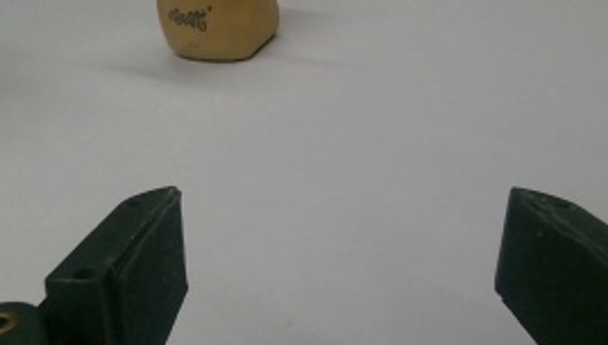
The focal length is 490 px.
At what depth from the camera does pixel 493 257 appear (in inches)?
7.11

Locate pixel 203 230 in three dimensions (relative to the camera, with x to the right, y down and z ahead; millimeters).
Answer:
(-44, 26, 216)

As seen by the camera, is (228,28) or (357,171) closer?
(357,171)

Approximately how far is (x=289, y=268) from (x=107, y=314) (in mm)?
126

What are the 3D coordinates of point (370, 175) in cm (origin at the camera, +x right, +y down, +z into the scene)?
(3.1, 0.2, 22.8)

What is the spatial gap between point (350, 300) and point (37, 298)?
127mm

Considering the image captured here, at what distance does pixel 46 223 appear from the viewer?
0.236 metres

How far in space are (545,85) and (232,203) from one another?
17.7 cm

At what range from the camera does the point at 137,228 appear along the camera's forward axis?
83 mm

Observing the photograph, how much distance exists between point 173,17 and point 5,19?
265 mm

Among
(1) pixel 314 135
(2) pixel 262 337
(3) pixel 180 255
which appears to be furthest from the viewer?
(1) pixel 314 135

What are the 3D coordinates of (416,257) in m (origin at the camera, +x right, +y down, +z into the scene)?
(0.043, 0.033, 0.186)

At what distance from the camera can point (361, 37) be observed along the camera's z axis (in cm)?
34.9

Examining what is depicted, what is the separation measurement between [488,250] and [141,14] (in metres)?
0.385

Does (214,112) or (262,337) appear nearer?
(262,337)

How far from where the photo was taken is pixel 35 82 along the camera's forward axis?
1.215 ft

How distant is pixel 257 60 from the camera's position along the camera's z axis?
1.125 ft

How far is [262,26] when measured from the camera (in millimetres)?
343

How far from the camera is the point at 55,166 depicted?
0.902 ft

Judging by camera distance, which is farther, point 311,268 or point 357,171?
point 357,171

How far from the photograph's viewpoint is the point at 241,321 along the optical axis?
0.574 feet

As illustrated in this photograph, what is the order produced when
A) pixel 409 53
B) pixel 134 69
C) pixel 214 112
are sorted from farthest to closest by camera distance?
pixel 134 69 → pixel 409 53 → pixel 214 112
